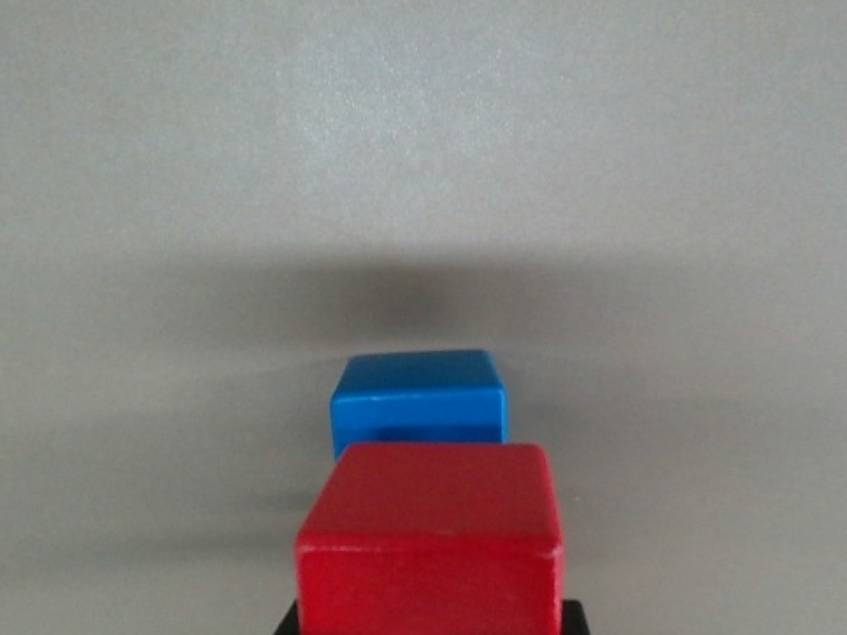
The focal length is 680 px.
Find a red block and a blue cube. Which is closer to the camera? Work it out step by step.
Red block: pixel (430, 548), depth ~ 12.5 cm
Blue cube: pixel (418, 395), depth ~ 19.0 cm
Depths: 12.5 < 19.0
Closer: red block
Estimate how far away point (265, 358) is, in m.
0.230
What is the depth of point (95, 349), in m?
0.224
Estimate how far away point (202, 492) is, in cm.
24.0
